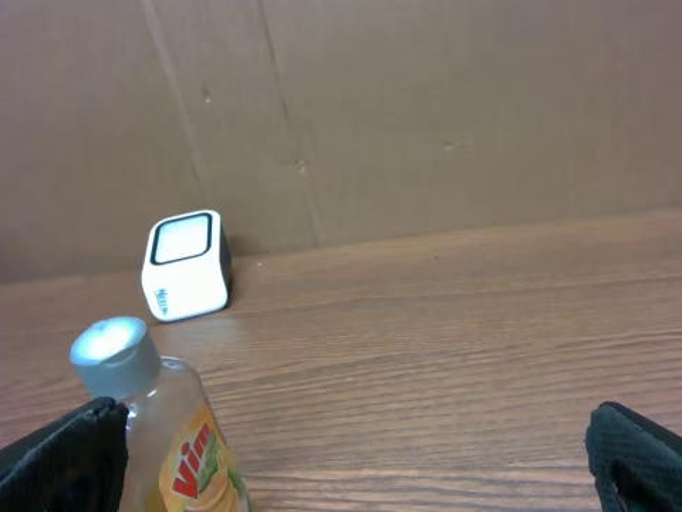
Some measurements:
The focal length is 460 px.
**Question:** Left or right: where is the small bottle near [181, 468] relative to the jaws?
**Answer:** For the small bottle near [181, 468], it's left.

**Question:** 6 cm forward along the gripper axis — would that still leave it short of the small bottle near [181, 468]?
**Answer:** yes

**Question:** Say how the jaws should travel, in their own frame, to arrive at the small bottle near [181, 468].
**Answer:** Shift 8.6 cm to the left, 10.5 cm down and 7.7 cm forward.

